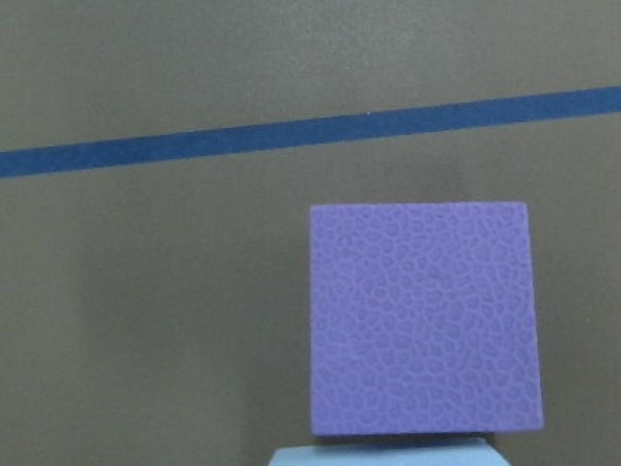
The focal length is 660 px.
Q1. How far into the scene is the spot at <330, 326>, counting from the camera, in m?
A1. Approximately 0.180m.

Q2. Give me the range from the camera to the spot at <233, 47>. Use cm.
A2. It's 25.2cm away.

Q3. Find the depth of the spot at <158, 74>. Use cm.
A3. About 25.2cm.

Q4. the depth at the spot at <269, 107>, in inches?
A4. It's about 9.8in away.

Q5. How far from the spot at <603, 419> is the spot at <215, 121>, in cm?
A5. 17.8cm

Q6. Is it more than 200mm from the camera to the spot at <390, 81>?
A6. yes

